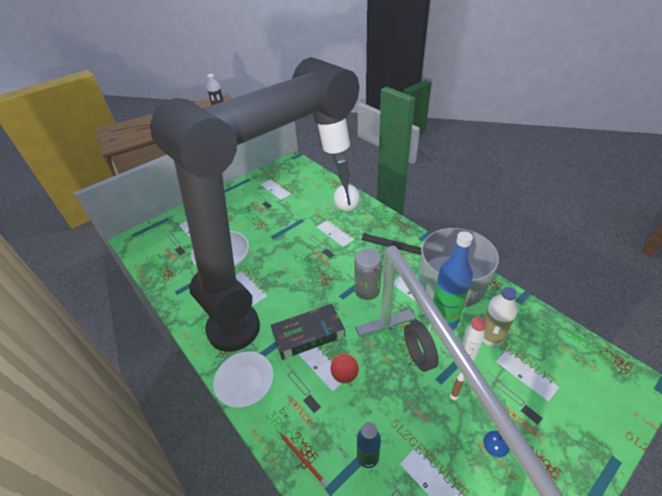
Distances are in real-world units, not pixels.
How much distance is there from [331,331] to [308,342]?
2.53 inches

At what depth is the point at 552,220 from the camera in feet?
7.80

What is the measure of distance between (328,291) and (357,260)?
6.54 inches

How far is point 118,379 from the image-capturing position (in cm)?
159.7

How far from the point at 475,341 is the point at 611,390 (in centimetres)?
32.4

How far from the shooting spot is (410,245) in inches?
42.88

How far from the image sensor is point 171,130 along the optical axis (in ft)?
2.15

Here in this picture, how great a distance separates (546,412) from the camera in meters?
0.87

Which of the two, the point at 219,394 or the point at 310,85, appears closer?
the point at 310,85

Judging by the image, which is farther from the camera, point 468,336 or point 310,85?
point 468,336

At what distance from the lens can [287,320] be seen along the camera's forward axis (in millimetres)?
1034

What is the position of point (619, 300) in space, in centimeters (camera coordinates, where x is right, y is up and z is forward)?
(141.0, -25.7, 194.3)

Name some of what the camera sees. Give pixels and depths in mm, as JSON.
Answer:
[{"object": "plate", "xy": [243, 379], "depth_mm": 957}, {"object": "bottle", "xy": [368, 445], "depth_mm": 736}, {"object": "ball", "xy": [495, 445], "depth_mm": 614}]

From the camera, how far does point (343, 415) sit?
2.915 feet

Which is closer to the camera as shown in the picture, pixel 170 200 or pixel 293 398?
pixel 293 398

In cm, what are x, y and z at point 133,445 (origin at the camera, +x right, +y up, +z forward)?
(-55.4, -55.4, 111.7)

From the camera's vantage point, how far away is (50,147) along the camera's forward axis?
2.23 m

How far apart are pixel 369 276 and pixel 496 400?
48.4 cm
